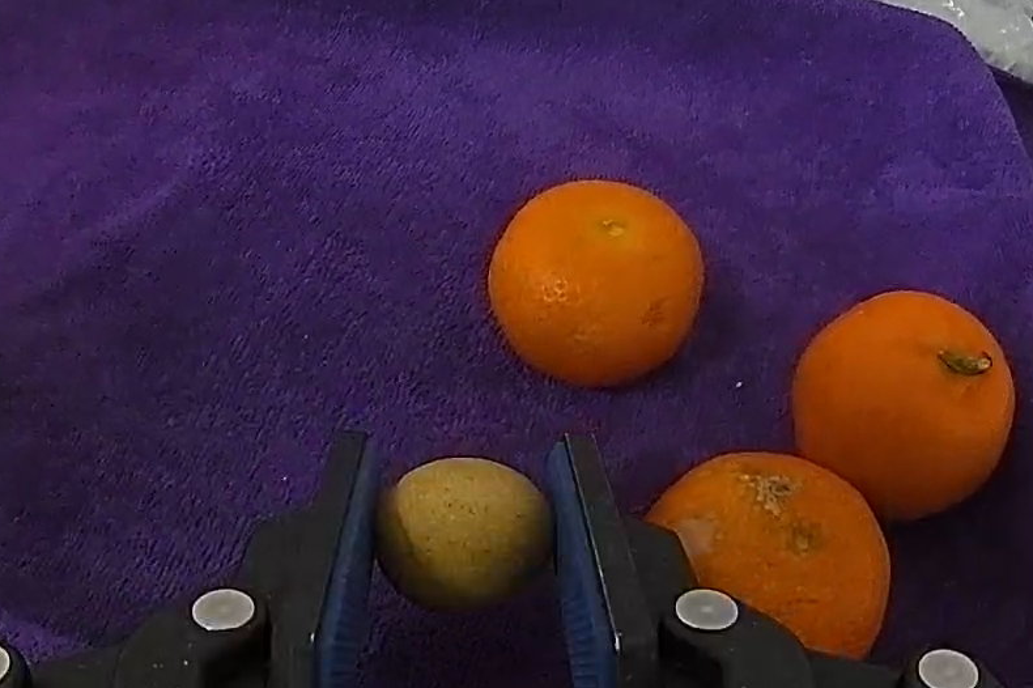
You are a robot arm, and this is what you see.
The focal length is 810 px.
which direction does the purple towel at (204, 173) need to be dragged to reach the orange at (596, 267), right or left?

right

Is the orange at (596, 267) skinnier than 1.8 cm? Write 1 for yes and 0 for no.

0

